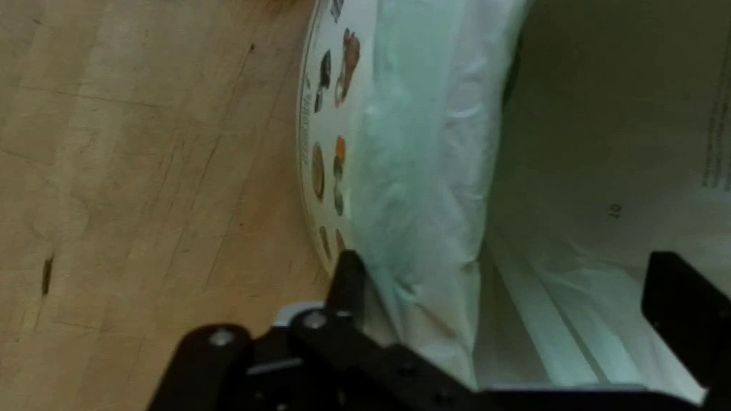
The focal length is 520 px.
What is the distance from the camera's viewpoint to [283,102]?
0.32 m

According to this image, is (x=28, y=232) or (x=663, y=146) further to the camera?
(x=28, y=232)

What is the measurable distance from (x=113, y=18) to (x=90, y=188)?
0.09 m

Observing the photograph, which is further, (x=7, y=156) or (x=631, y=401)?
(x=7, y=156)

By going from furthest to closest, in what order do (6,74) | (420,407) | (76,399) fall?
(76,399), (6,74), (420,407)

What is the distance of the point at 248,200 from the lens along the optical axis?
326mm

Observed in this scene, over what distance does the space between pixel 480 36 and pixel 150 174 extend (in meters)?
0.23

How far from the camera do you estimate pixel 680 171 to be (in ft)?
0.74

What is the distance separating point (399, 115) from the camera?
14.1cm

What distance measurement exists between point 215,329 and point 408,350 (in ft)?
0.14

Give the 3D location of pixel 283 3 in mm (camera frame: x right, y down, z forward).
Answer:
(-46, -114, 300)

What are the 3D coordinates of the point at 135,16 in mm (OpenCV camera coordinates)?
(-116, -96, 278)

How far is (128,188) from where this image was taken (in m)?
0.30

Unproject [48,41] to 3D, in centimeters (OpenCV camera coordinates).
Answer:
(-15.3, -8.0, 26.8)

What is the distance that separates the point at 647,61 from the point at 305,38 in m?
0.18

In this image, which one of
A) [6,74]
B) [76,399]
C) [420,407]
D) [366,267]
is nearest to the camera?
[420,407]

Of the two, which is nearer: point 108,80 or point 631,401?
point 631,401

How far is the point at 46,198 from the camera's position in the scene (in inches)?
11.33

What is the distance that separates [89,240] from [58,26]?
0.364 feet

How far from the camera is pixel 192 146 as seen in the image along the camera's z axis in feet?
1.00

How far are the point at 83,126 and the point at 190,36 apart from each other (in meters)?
0.07

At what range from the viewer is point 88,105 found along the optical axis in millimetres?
282

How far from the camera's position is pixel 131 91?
287 mm
